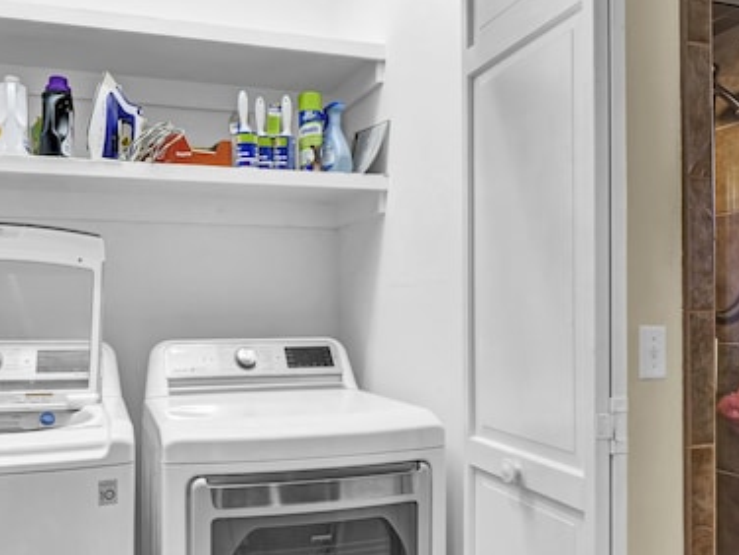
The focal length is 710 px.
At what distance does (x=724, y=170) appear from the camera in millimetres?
2071

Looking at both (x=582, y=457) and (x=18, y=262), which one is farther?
(x=18, y=262)

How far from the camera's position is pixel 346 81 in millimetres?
2541

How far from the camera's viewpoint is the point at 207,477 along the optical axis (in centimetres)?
155

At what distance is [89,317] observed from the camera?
6.72 feet

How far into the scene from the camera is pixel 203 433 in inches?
61.8

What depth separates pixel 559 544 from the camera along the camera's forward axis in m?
1.32

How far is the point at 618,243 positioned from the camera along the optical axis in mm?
1261

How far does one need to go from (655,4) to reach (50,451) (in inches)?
59.7

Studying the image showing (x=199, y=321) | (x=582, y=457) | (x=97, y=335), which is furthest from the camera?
(x=199, y=321)

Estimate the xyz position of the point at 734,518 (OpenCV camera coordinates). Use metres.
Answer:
(0.95, 0.64, 1.99)

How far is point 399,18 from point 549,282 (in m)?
1.22

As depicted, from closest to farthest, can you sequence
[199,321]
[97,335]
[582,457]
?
[582,457], [97,335], [199,321]

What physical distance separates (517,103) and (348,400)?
96 cm

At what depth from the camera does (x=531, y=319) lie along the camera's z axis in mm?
1415

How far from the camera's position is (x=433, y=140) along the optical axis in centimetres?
204

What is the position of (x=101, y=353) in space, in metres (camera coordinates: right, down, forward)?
(-0.78, 0.22, 1.97)

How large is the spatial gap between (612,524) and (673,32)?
0.91 metres

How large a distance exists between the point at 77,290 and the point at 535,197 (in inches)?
54.3

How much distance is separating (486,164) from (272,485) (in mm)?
858

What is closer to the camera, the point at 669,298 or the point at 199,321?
the point at 669,298

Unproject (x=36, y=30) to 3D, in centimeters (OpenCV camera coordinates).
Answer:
(-96, -71, 196)

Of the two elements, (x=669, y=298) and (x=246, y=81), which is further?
(x=246, y=81)
